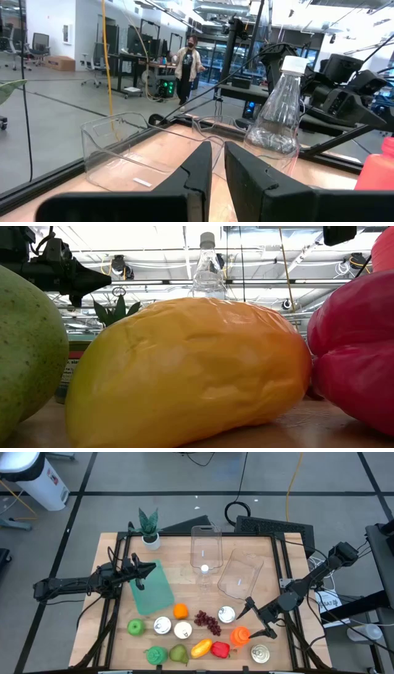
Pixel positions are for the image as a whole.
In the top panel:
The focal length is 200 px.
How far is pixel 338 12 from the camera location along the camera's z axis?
15.536ft

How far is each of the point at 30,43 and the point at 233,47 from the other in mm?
6680

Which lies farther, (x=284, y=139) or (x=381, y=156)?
(x=381, y=156)

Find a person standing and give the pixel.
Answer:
(187, 65)

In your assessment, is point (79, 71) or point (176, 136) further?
point (79, 71)

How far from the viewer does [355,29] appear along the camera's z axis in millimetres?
4859

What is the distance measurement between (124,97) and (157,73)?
3.477 ft

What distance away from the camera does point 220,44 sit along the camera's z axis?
5.283 meters

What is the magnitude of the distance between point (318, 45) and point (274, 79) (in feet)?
18.074

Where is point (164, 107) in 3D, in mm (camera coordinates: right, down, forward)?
(-726, -123, 4283)

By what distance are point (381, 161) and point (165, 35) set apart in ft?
19.565

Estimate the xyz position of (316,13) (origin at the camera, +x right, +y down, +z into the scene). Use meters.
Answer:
(2.917, -2.467, 4.869)

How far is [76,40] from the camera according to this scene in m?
5.727

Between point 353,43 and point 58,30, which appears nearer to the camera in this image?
point 353,43

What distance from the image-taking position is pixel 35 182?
1.090ft

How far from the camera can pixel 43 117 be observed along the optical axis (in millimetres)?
2800

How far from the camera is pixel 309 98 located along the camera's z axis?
57.8 cm

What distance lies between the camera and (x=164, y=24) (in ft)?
18.635
